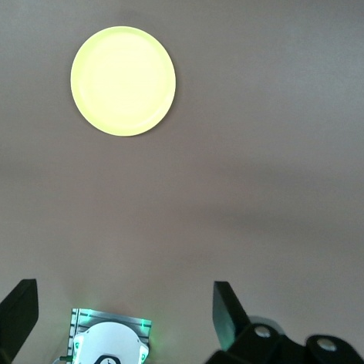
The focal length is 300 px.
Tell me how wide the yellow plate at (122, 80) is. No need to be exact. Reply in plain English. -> The yellow plate at (122, 80) measures 187 millimetres across.
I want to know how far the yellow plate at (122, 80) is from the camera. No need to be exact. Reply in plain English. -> From the lens, the yellow plate at (122, 80) is about 538 millimetres away.
